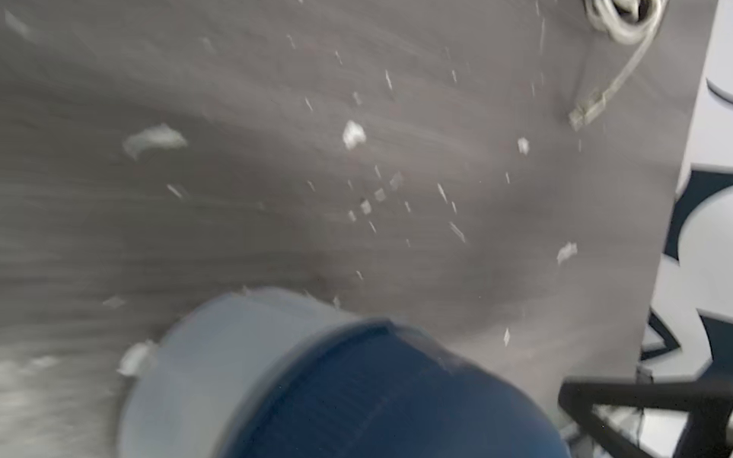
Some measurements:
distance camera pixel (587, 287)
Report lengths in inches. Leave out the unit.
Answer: 16.6
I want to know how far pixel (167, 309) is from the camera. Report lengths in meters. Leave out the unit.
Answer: 0.159
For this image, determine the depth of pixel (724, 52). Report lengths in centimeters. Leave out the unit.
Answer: 61.2
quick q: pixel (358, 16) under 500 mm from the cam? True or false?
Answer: true
